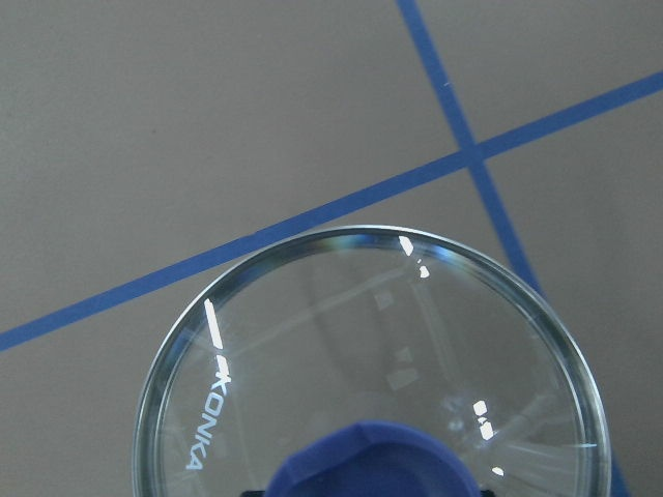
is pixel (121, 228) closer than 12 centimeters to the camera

no

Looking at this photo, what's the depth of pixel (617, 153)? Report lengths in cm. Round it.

27 centimeters

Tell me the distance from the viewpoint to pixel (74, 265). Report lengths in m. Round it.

0.28 meters

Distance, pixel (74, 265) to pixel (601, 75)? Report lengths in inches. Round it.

13 inches

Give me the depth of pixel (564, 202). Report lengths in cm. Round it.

27 centimeters

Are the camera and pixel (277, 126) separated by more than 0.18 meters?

yes

